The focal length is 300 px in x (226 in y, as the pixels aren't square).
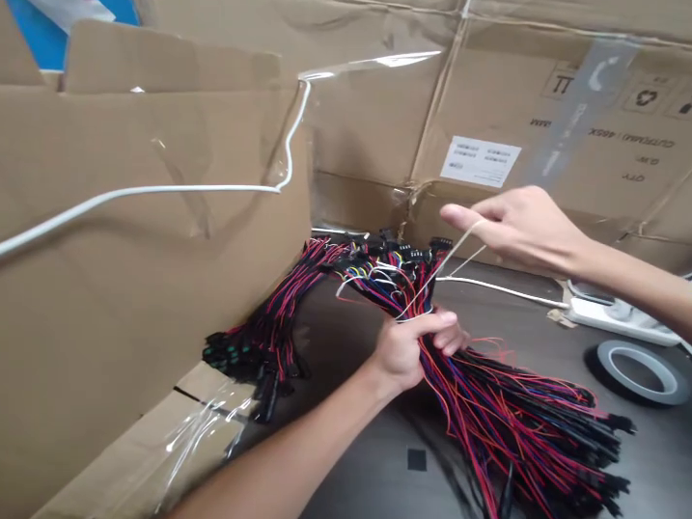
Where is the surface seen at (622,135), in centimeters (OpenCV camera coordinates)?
(35.7, -21.4, 33.2)

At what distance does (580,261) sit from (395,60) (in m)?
0.403

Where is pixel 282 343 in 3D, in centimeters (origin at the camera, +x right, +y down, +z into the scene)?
(-7.5, 13.7, 40.2)

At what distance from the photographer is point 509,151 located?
39.7 cm

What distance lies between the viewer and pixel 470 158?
0.426m

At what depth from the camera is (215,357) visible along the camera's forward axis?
355mm

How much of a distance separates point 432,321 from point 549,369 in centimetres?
27.7

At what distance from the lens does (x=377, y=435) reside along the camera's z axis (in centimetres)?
30.5

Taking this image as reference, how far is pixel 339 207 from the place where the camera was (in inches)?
23.66

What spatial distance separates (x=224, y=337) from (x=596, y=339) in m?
0.529

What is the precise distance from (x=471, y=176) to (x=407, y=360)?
0.370 meters

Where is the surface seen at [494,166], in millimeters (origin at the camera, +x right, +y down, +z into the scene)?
(224, -187, 421)

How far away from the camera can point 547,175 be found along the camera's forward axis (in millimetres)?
399

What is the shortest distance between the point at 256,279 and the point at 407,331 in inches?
9.26

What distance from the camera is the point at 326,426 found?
25.3cm

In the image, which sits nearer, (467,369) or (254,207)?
(467,369)

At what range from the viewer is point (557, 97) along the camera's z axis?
1.086ft

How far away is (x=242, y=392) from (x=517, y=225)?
35.4 centimetres

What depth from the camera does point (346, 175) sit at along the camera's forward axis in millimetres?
535
